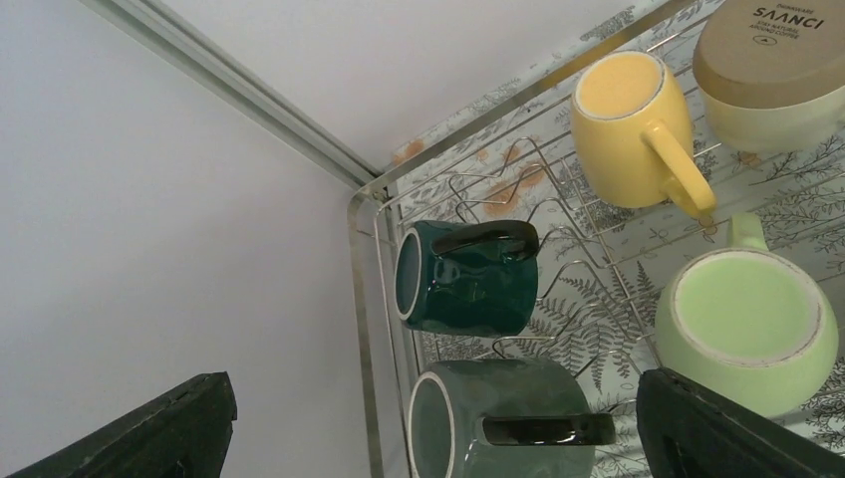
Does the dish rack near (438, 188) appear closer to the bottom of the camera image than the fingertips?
No.
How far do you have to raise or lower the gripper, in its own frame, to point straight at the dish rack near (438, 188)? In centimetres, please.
The gripper's vertical error to the dish rack near (438, 188), expressed in its own frame, is 9 centimetres down.
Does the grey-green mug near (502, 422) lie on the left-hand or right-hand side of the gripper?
Right.
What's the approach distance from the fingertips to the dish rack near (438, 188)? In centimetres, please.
41 centimetres.
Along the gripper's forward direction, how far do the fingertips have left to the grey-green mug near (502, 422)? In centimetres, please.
10 centimetres.
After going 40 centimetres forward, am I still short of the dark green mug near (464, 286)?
No.
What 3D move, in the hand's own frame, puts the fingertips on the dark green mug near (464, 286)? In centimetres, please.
It's 2 centimetres to the right, 8 centimetres down and 18 centimetres forward in the gripper's frame.
